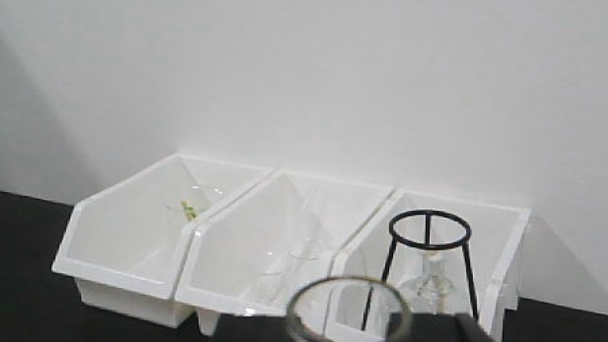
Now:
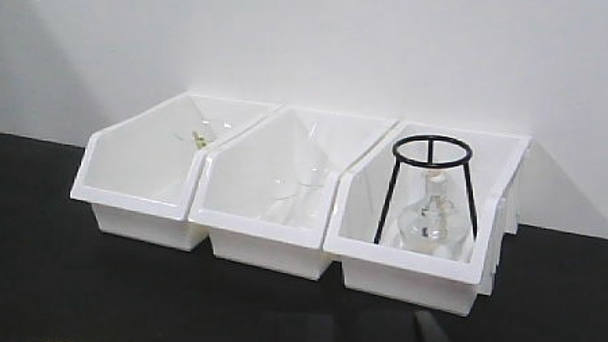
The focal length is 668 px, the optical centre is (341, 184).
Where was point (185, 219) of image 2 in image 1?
[172, 298]
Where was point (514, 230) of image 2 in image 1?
[514, 306]
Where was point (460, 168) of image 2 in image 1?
[458, 249]
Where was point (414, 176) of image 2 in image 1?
[410, 254]
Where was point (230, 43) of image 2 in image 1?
[222, 106]
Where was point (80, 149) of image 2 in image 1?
[66, 208]
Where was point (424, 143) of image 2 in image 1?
[422, 219]
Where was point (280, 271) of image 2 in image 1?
out of view
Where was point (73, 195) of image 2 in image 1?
[55, 268]
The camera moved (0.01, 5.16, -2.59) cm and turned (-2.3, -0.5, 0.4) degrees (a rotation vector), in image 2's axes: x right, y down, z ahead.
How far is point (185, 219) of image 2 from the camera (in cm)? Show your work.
Same point in image 1: (172, 298)
Lens distortion: small
Without the rotation = (172, 298) rotated by (2.3, 0.5, -0.4) degrees = (180, 272)
Shift in y = 272 - 219 = 53 px
Pixels from centre = 272 - 184 = 88 px
Depth = (focal length × move down - pixels from centre × move ahead) / shift = (668 × 5.16 - 88 × (-2.59)) / 53 = (3446.88 - (-227.92)) / 53 = 3674.8 / 53 = 69.3 cm
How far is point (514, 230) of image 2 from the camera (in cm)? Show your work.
Same point in image 1: (514, 306)
Lens distortion: small
Without the rotation = (514, 306) rotated by (2.3, 0.5, -0.4) degrees = (520, 278)
Shift in y = 278 - 230 = 48 px
Pixels from centre = 278 - 184 = 94 px
Depth = (focal length × move down - pixels from centre × move ahead) / shift = (668 × 5.16 - 94 × (-2.59)) / 48 = (3446.88 - (-243.46)) / 48 = 3690.34 / 48 = 76.9 cm
